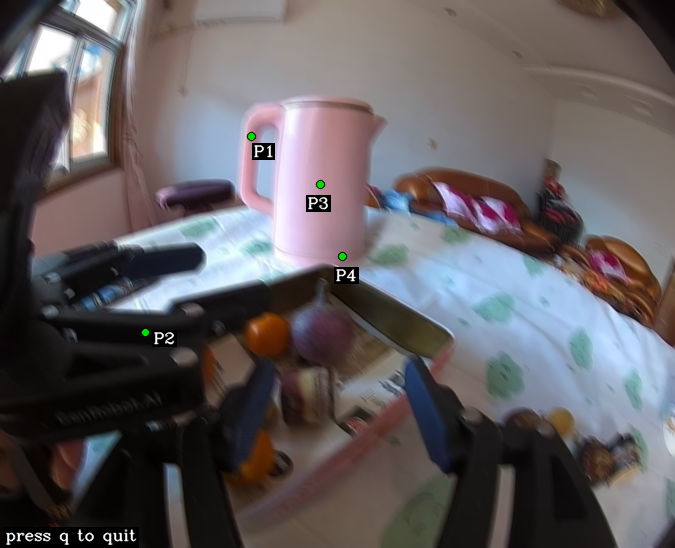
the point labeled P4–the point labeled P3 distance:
102 millimetres.
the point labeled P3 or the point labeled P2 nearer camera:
The point labeled P2.
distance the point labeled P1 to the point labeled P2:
341 millimetres.
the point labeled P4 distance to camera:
364 millimetres.
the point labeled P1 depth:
329 millimetres.
